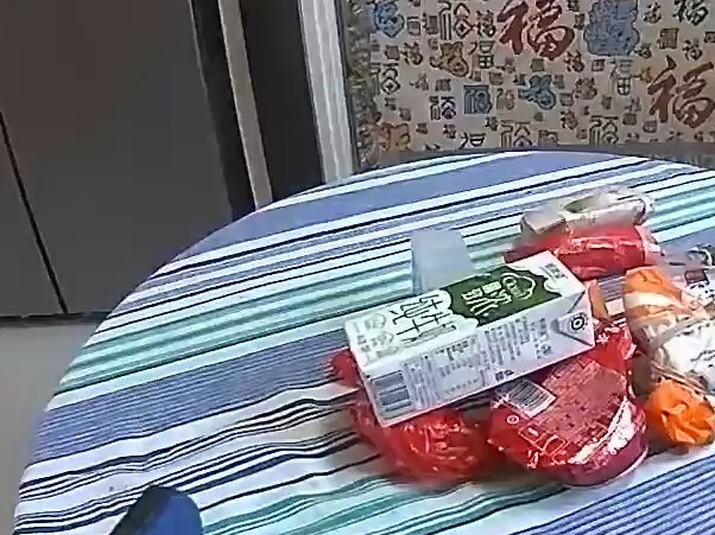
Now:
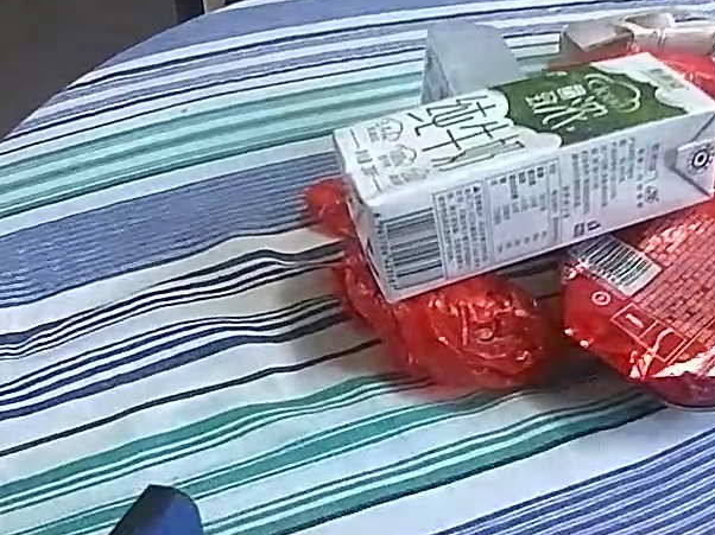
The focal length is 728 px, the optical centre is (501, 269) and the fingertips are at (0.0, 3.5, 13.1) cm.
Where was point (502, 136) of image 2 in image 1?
[444, 322]
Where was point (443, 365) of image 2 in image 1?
[417, 466]
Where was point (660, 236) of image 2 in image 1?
[558, 375]
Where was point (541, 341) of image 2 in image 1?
[479, 448]
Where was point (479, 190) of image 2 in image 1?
[428, 357]
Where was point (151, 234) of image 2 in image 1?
[228, 388]
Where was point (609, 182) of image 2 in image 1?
[513, 345]
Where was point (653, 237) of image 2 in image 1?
[553, 376]
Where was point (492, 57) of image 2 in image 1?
[453, 257]
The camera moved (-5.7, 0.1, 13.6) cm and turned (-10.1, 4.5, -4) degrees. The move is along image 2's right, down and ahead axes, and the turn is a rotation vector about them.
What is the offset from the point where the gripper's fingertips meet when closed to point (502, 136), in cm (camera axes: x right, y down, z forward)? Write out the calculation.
Same point in image 1: (444, 322)
Lens distortion: small
With the camera's turn undone = (444, 322) rotated by (10.1, -4.5, 4) degrees = (387, 187)
Parallax in x = 387 - 502 = -115 px
Pixels from centre = 387 - 501 = -114 px
Depth = (focal length * move right - pixels from centre * move ahead) / parallax = (728 * (-5.7) - (-114) * 13.6) / (-115) = (-4149.6 - (-1550.4)) / (-115) = -2599.2 / (-115) = 22.6 cm
Right of the camera = (x - centre x) * depth / focal length = (502 - 501) * 22.6 / 728 = 0.0 cm
Down from the camera = (y - centre y) * depth / focal length = (136 - 269) * 22.6 / 728 = -4.1 cm
Offset = (right, down, depth) - fingertips = (0.0, -4.1, 22.6) - (0.0, 3.5, 13.1) = (0.0, -7.6, 9.5) cm
Between the fingers? no
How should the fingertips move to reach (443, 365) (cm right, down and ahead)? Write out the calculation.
Same point in image 1: (417, 466)
Lens distortion: small
With the camera's turn undone = (417, 466) rotated by (10.1, -4.5, 4) degrees = (353, 327)
Parallax in x = 353 - 443 = -90 px
Pixels from centre = 353 - 501 = -148 px
Depth = (focal length * move right - pixels from centre * move ahead) / parallax = (728 * (-5.7) - (-148) * 13.6) / (-90) = (-4149.6 - (-2012.8)) / (-90) = -2136.8 / (-90) = 23.7 cm
Right of the camera = (x - centre x) * depth / focal length = (443 - 501) * 23.7 / 728 = -1.9 cm
Down from the camera = (y - centre y) * depth / focal length = (365 - 269) * 23.7 / 728 = 3.1 cm
Offset = (right, down, depth) - fingertips = (-1.9, 3.1, 23.7) - (0.0, 3.5, 13.1) = (-1.9, -0.4, 10.6) cm
Between the fingers? no
